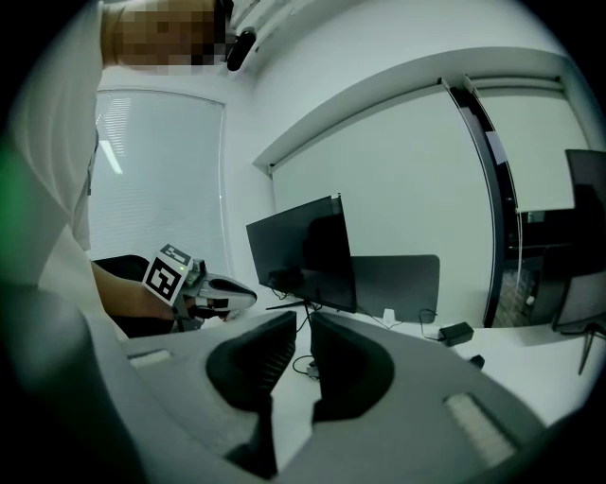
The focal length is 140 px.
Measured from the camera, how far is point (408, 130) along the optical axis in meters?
0.47

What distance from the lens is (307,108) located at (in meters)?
0.65

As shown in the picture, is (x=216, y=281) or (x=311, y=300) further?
(x=311, y=300)

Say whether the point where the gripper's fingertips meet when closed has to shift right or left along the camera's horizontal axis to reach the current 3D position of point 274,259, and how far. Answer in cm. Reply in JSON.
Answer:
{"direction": "left", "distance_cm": 13.2}

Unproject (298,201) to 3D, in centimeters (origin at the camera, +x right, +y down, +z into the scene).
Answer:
(-3.2, -27.0, 98.7)

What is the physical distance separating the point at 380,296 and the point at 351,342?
497mm

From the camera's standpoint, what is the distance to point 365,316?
517 millimetres

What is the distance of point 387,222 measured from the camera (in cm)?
60.4

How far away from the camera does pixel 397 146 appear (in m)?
0.52

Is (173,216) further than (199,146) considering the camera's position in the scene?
No

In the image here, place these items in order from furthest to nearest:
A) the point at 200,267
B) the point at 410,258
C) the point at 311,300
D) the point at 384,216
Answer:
the point at 384,216 > the point at 311,300 > the point at 410,258 > the point at 200,267

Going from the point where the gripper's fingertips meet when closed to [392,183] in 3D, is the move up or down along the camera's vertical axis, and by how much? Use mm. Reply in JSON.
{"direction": "up", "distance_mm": 310}

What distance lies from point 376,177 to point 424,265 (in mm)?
461

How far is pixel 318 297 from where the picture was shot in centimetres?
50.6

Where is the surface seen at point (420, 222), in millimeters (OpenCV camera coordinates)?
(499, -73, 503)

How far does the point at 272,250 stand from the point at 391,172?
0.67 m

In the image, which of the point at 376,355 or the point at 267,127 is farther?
the point at 267,127

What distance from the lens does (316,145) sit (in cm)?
83.0

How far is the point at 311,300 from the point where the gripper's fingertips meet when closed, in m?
0.47

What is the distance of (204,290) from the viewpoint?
0.667 ft

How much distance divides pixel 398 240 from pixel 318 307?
49.0 centimetres

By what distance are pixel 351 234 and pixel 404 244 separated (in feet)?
0.88

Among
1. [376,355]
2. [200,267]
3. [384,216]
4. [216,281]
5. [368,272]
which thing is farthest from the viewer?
[384,216]

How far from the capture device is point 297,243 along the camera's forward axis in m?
0.52

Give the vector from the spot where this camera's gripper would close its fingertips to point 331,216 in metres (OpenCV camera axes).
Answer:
(0.089, -0.122, 0.294)

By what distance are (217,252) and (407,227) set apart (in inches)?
44.57

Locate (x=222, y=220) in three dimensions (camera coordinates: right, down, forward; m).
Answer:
(-0.591, -0.140, 0.952)
